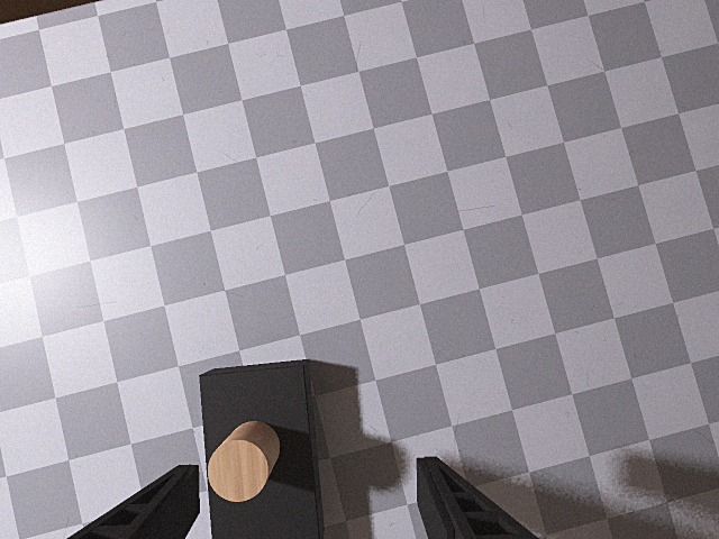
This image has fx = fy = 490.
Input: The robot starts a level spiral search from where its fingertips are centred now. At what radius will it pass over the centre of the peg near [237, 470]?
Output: 2.6 centimetres
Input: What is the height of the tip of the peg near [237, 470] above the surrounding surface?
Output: 2.6 centimetres
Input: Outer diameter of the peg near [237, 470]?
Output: 2.0 centimetres
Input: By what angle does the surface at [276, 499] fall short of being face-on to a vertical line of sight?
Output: 0 degrees
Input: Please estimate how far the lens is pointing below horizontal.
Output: 86 degrees
